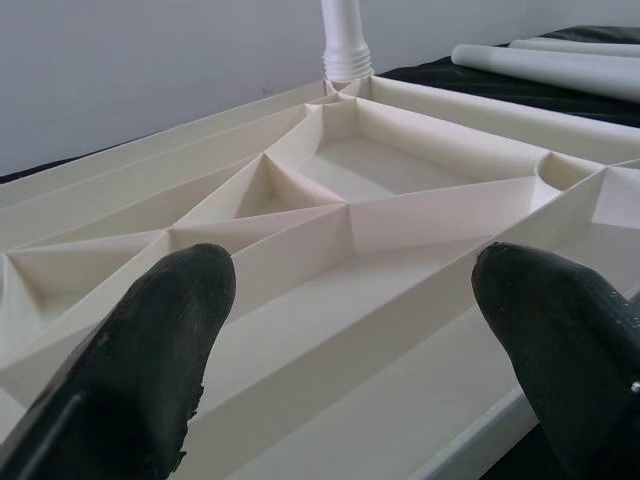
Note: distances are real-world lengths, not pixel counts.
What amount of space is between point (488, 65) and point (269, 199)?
0.38 m

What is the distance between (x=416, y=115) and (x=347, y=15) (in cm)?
12.9

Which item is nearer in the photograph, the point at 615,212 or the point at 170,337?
the point at 170,337

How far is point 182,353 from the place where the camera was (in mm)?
73

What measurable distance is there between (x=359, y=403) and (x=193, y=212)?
14.6 centimetres

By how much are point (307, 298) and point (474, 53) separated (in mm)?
473

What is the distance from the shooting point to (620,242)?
8.29 inches

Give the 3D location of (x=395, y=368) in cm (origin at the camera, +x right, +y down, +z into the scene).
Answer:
(3.1, 5.6, 17.3)

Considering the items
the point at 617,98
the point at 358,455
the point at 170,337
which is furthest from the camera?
the point at 617,98

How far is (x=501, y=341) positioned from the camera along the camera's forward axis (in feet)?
0.30

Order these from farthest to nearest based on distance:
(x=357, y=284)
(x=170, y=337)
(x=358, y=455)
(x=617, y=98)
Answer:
(x=617, y=98)
(x=357, y=284)
(x=358, y=455)
(x=170, y=337)

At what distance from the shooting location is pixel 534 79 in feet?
1.48

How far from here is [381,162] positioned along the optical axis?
0.34 metres

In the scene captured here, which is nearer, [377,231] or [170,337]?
[170,337]

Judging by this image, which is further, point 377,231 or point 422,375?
point 377,231

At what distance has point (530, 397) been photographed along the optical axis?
83mm

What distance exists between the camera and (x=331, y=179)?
33.3 centimetres

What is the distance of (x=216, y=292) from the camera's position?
0.299ft

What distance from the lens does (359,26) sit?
1.290ft

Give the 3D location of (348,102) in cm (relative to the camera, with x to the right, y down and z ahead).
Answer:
(2.3, -12.6, 37.8)

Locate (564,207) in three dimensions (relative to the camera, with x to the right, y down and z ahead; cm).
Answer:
(12.5, -1.6, 20.8)

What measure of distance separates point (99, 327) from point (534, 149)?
0.846 feet

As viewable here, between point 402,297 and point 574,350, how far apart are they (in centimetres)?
9.3
